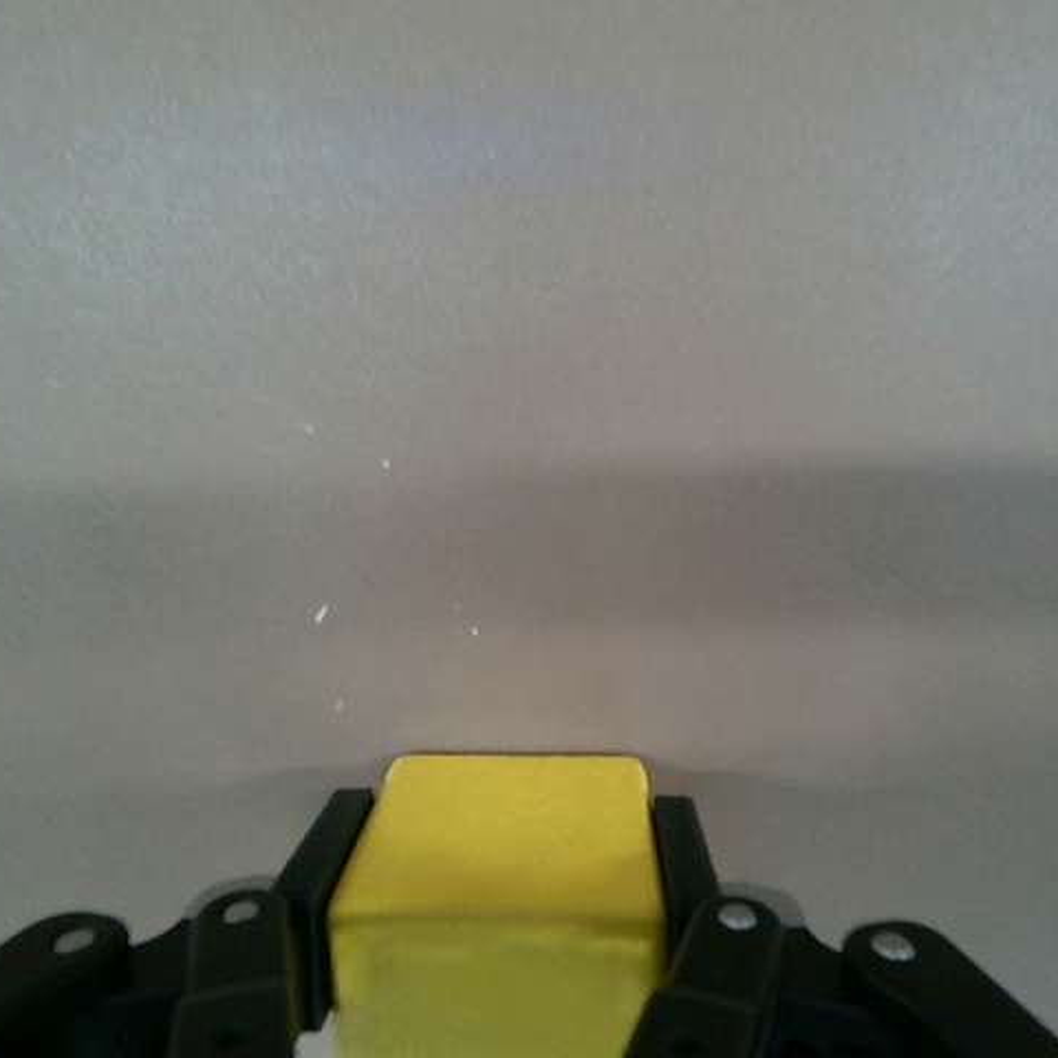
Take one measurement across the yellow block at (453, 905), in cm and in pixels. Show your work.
Actual size ~ 4.8 cm
Opposite edges: (331, 905), (662, 905)
Size in pixels = 662 - 331 = 331 px
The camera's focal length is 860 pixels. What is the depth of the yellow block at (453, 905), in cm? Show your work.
Depth = focal length * actual size / size in pixels = 860 * 4.8 / 331 = 12.5 cm
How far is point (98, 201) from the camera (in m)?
0.147
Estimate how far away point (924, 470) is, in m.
0.156
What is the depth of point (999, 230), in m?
0.147
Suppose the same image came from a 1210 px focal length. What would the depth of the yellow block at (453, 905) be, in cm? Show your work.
Depth = focal length * actual size / size in pixels = 1210 * 4.8 / 331 = 17.5 cm
